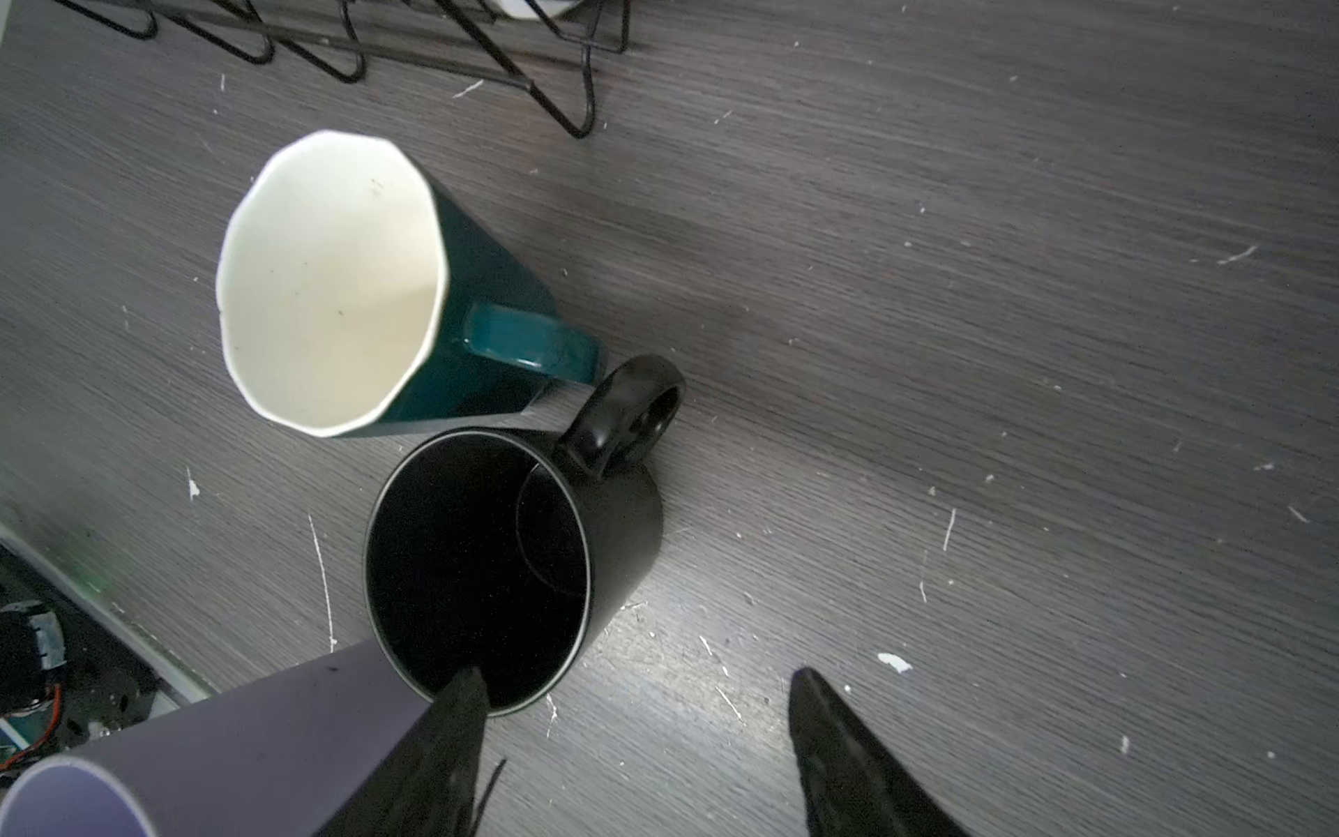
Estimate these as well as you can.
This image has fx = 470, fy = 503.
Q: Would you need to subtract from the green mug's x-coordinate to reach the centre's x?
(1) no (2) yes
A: 1
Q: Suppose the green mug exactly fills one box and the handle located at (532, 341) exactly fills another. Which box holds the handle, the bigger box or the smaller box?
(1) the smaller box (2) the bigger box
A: 1
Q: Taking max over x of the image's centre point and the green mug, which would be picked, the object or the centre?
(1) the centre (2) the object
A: 1
